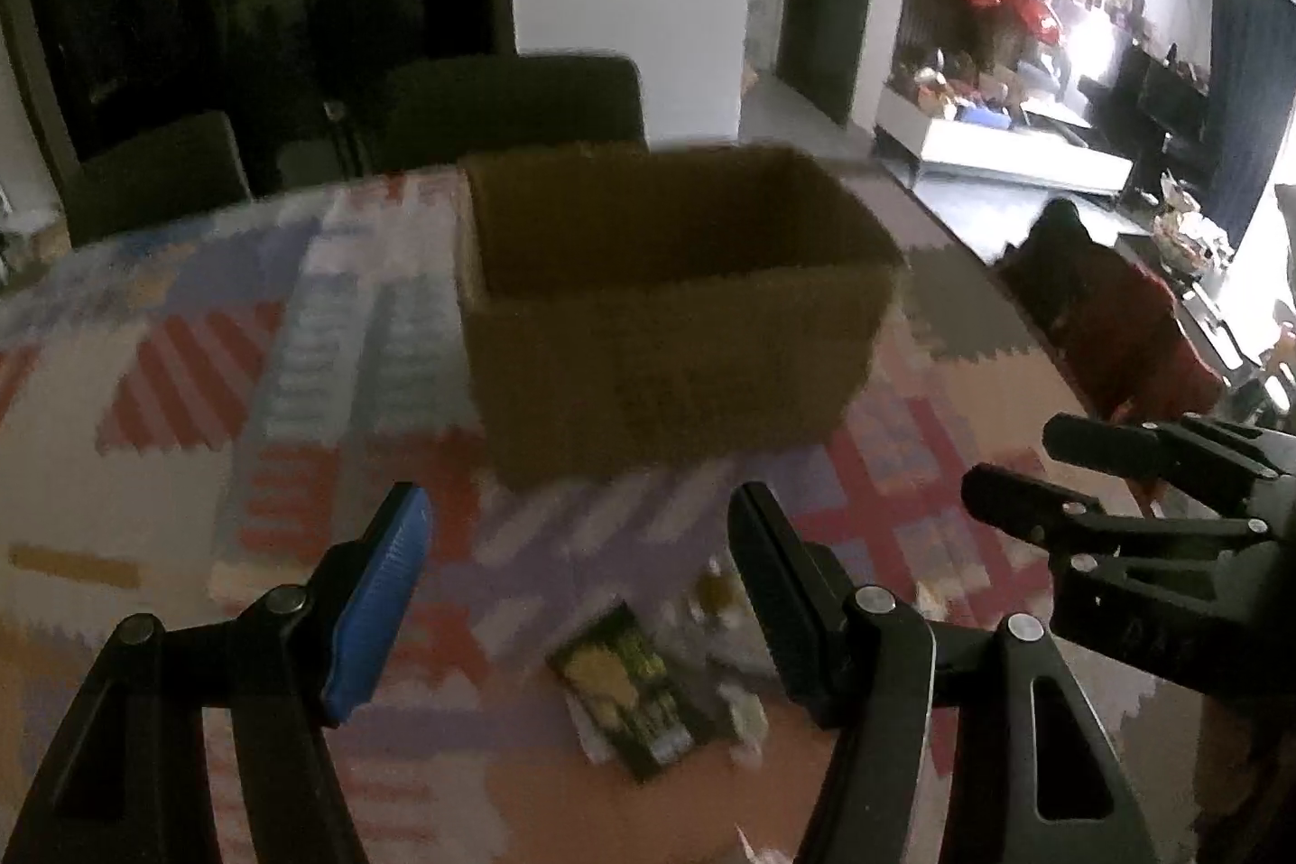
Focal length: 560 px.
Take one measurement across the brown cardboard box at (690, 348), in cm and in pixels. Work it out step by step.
Real size ≈ 19.6 cm
Edge pixels: (661, 153), (706, 456)
Apparent size = √((706 − 661)² + (456 − 153)²) = 306 px
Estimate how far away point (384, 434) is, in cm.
37.0
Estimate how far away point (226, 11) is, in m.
1.061
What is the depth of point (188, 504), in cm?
32.1
